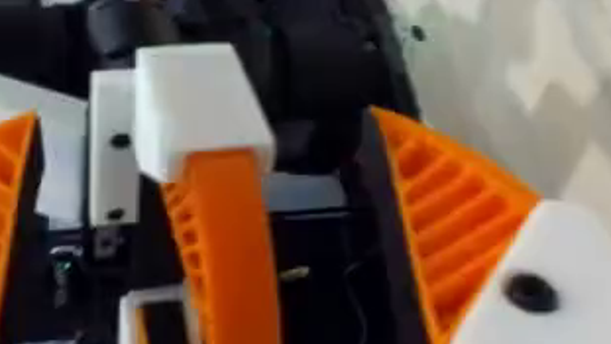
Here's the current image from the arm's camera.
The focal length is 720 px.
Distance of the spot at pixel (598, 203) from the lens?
The z-distance from the camera to the spot at pixel (598, 203) is 31 cm.

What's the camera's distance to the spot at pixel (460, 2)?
Looking through the camera, the spot at pixel (460, 2) is about 39 cm away.

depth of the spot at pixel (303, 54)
The spot at pixel (303, 54) sits 44 cm from the camera.

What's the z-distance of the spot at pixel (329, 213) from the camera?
The range from the camera to the spot at pixel (329, 213) is 164 cm.

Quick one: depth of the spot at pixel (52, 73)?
Judging by eye, the spot at pixel (52, 73) is 34 cm from the camera.

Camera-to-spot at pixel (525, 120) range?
The spot at pixel (525, 120) sits 35 cm from the camera.

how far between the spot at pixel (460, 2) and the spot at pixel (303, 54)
Measured point to point, the spot at pixel (460, 2) and the spot at pixel (303, 54) are 10 cm apart.

